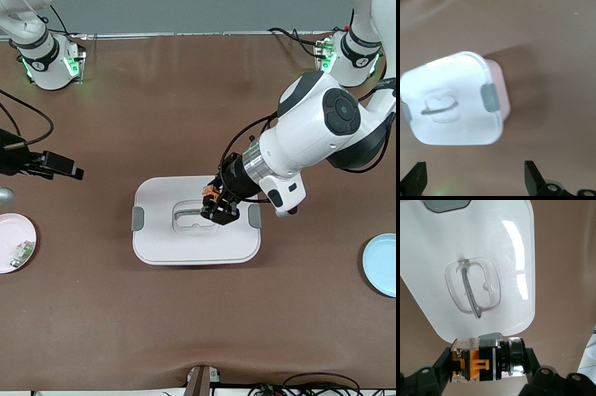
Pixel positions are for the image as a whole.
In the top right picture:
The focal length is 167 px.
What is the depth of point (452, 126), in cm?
47.1
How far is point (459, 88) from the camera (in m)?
0.421
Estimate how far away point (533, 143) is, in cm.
52.8
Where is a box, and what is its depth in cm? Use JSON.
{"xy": [451, 116], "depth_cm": 46.3}
